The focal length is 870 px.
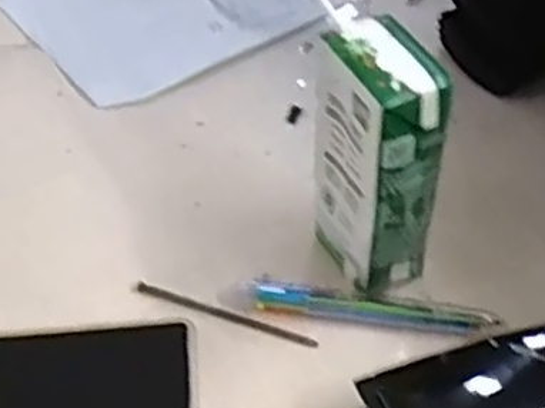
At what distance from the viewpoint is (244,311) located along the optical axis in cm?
44.1

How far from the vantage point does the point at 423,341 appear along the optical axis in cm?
42.0

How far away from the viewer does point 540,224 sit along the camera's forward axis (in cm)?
49.6

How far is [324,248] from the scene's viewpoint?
459 millimetres

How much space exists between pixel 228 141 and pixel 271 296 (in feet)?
0.46

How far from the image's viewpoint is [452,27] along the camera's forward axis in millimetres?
575

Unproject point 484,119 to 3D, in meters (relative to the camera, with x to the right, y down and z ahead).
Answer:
(0.134, -0.053, 0.549)

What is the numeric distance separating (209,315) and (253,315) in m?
0.02

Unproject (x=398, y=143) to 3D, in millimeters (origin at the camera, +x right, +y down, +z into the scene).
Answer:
(54, -25, 372)

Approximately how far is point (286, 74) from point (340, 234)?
15.5 cm

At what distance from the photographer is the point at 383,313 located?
0.43 metres

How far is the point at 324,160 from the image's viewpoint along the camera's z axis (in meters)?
0.43

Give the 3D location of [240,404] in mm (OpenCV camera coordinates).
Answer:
(-15, 95, 408)

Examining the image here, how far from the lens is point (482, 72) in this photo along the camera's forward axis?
0.56 m

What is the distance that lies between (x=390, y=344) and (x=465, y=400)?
5.8cm

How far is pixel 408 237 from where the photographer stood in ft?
1.38

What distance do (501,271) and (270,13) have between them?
0.783ft
